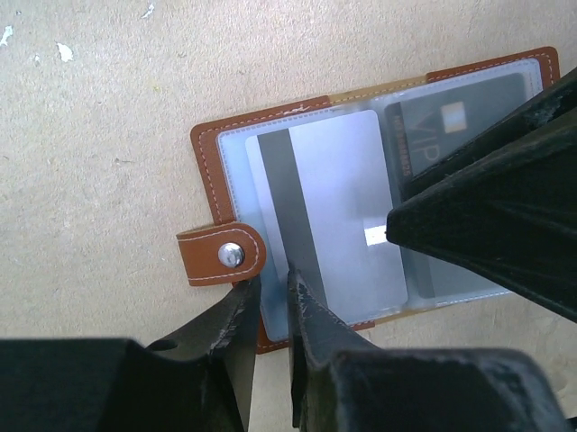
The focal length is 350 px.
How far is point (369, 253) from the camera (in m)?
0.155
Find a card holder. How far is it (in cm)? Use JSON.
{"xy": [239, 148], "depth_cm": 14.6}
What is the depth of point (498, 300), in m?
0.169
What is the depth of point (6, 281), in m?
0.147
